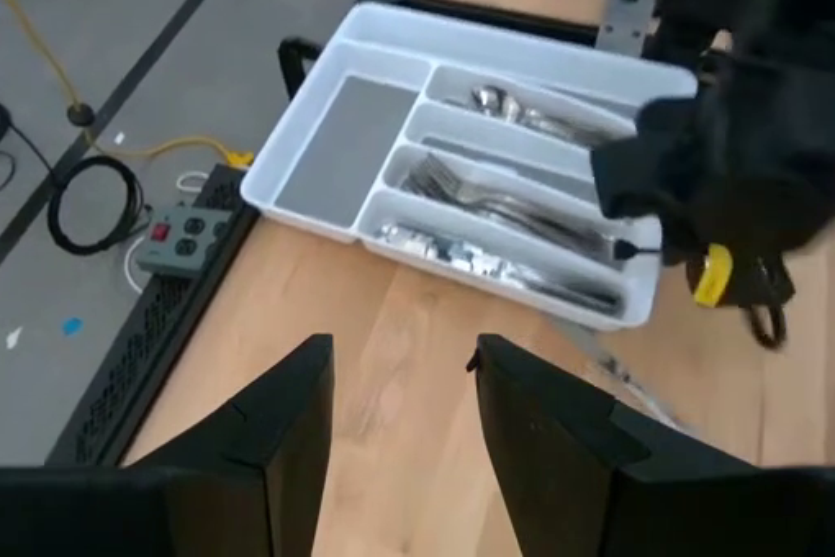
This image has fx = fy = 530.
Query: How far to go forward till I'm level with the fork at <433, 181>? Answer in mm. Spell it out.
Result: four hundred twenty-five millimetres
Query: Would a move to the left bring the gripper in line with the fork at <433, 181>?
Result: no
